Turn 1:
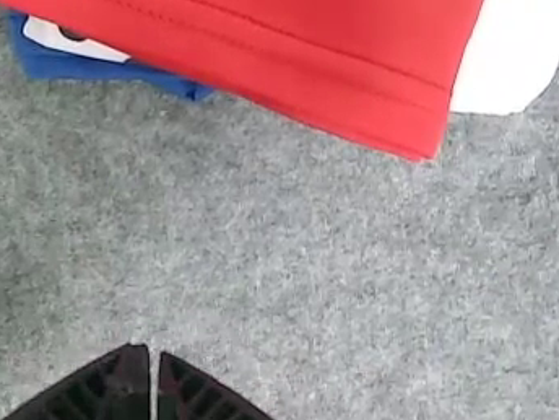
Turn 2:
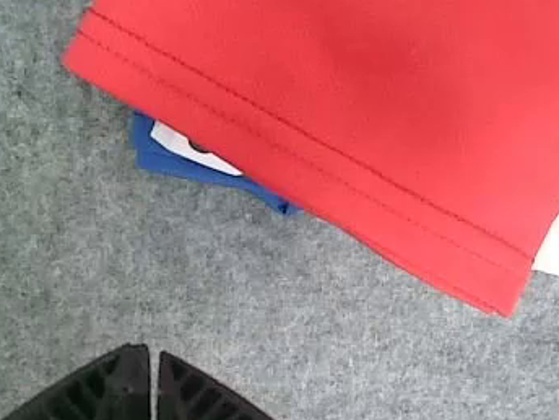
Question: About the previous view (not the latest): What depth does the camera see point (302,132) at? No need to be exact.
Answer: Approximately 25cm.

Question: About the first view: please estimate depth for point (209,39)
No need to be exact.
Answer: Approximately 17cm.

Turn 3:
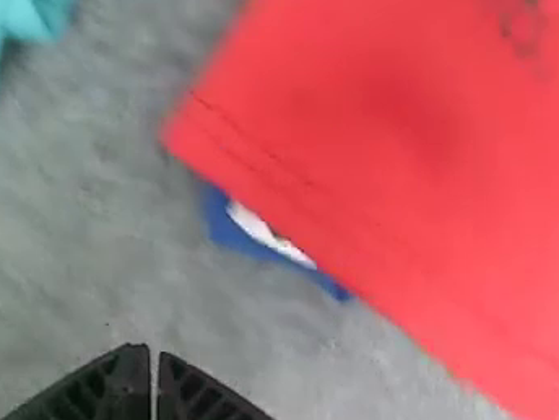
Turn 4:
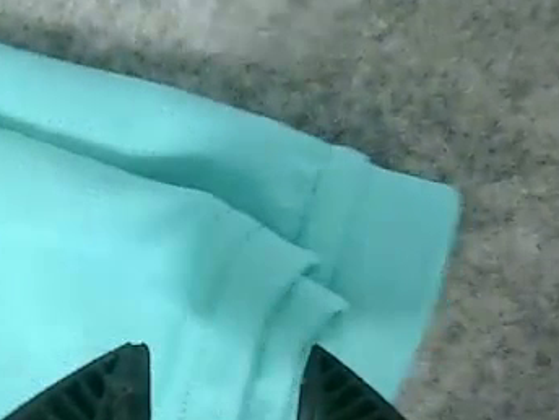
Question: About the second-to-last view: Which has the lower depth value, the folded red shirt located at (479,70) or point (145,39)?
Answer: The folded red shirt located at (479,70).

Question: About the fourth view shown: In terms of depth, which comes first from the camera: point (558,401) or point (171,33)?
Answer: Point (171,33).

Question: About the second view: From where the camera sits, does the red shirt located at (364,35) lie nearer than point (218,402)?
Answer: No.

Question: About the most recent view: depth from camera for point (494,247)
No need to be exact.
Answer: Approximately 18cm.

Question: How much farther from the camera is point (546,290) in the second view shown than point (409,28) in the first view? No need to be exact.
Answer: 11cm.

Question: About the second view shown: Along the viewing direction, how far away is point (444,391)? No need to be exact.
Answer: Approximately 29cm.

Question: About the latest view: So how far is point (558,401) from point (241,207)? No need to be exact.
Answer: Approximately 10cm.

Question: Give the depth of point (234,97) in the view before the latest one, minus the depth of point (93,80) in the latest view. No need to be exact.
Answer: 6cm.

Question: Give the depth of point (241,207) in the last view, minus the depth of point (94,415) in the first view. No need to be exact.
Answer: 4cm.

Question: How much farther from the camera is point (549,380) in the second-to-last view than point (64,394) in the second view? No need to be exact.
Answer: 10cm.

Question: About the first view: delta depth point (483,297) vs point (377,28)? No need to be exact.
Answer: Approximately 10cm.

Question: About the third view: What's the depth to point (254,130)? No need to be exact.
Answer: Approximately 20cm.

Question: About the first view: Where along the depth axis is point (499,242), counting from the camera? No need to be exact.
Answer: Approximately 28cm.

